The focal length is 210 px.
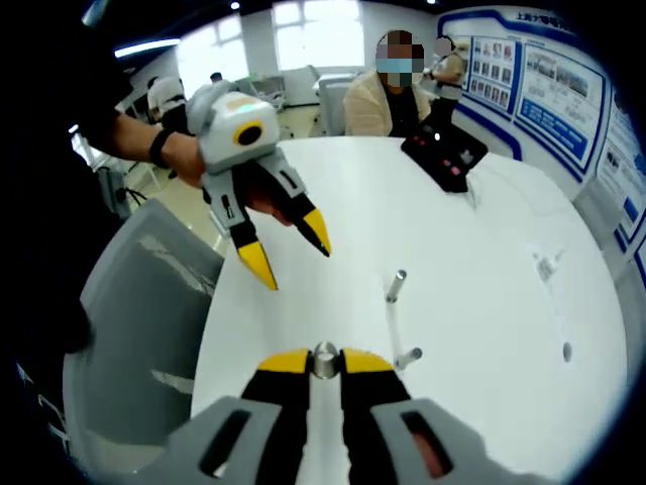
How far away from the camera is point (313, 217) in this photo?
0.675 feet

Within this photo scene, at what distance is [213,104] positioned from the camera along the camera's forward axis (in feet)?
0.409

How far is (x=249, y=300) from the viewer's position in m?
0.267

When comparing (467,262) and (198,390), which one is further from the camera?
(467,262)

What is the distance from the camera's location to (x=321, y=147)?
547 millimetres

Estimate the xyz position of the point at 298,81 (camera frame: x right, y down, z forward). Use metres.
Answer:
(-0.552, -3.305, 3.145)

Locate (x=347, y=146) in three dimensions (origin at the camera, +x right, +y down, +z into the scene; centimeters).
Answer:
(6.0, -29.4, 54.4)

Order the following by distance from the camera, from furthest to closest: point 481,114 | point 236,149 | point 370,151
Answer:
point 481,114 → point 370,151 → point 236,149

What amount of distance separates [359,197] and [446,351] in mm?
299

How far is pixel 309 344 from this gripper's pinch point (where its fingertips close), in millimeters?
116

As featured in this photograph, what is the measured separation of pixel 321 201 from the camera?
387 millimetres

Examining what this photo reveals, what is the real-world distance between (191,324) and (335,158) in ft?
1.565

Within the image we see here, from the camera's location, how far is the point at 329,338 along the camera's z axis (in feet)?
0.758

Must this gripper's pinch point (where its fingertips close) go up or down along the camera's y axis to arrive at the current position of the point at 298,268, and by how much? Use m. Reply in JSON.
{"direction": "up", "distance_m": 0.037}

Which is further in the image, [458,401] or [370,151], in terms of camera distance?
[370,151]

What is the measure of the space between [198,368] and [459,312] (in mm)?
350

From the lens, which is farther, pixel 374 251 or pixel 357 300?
pixel 374 251

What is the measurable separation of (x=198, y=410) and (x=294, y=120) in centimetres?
367.4

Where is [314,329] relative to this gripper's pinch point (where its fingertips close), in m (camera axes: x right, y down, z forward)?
(-0.018, 0.032, 0.114)

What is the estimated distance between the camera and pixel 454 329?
0.725ft

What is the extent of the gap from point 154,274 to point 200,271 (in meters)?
0.078

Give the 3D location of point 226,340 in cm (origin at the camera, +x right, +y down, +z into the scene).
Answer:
(-12.7, 11.4, 23.2)

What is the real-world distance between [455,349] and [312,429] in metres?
0.191

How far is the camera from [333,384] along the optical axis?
19.7cm

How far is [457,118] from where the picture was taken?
2.542 m

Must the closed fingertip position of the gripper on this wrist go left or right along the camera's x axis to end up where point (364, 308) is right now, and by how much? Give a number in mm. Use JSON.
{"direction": "right", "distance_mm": 44}

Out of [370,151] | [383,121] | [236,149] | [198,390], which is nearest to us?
[236,149]
